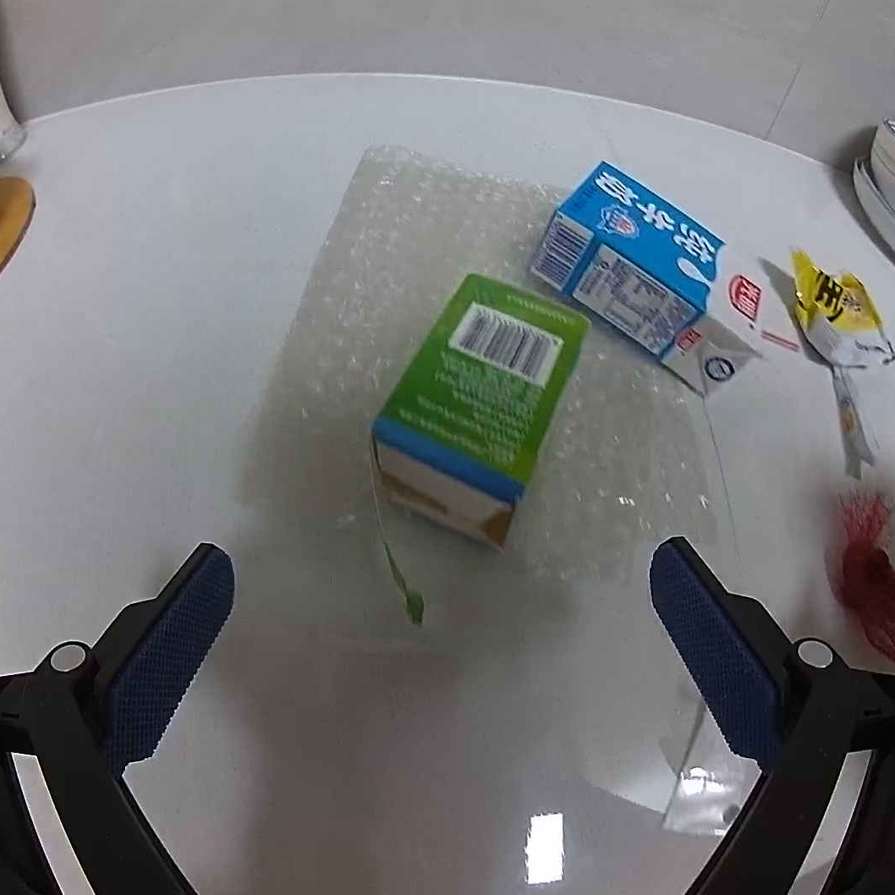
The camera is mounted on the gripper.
How long is the small carton seen at (465, 420) physically? Answer in inches. Number only. 3.2
Quick one: the yellow wrapper or the blue carton seen at (620, 248), which is farther out from the camera? yellow wrapper
What's the distance from my viewpoint to the small carton seen at (465, 420)? Answer in inches. Number only. 5.9
How wide is the small carton seen at (465, 420), so I know how far to open the claw? Answer in inches. Number only. 1.8
I need the actual distance from the small carton seen at (465, 420) to the yellow wrapper seen at (836, 312), not the on-screen one. Answer in inches. Number only. 11.2
